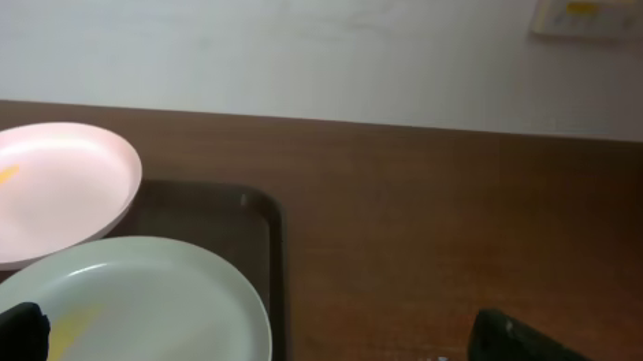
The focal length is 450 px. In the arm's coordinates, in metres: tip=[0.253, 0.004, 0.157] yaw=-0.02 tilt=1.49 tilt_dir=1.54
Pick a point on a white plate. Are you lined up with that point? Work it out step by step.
White plate: at (160, 335)
Where the gripper would land if lowered straight down: below the image
Gap right in the image ~ -0.055 m
Gap up in the image ~ 0.132 m
Image right, in the arm's axes = (cos(yaw), sin(yaw)) = (cos(-0.02), sin(-0.02)) = (1.000, -0.020)
Image up, in the arm's axes = (-sin(yaw), cos(yaw)) = (0.020, 1.000)
Move = gap right * image right + gap up * image up = -0.055 * (1.000, -0.020) + 0.132 * (0.020, 1.000) = (-0.052, 0.133) m
Target = tip + move = (0.253, 0.004) + (-0.052, 0.133) = (0.201, 0.137) m
Length of the move = sqrt((-0.052)**2 + 0.133**2) = 0.143 m
Lined up (within 0.02 m)? 0.143 >= 0.02, so no
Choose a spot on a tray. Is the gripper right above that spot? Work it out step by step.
Tray: at (222, 216)
Where the gripper would land if lowered straight down: below the image
Gap right in the image ~ -0.023 m
Gap up in the image ~ 0.269 m
Image right, in the arm's axes = (cos(yaw), sin(yaw)) = (cos(-0.02), sin(-0.02)) = (1.000, -0.020)
Image up, in the arm's axes = (-sin(yaw), cos(yaw)) = (0.020, 1.000)
Move = gap right * image right + gap up * image up = -0.023 * (1.000, -0.020) + 0.269 * (0.020, 1.000) = (-0.018, 0.269) m
Target = tip + move = (0.253, 0.004) + (-0.018, 0.269) = (0.235, 0.273) m
Length of the move = sqrt((-0.018)**2 + 0.269**2) = 0.270 m
Lined up (within 0.02 m)? 0.270 >= 0.02, so no
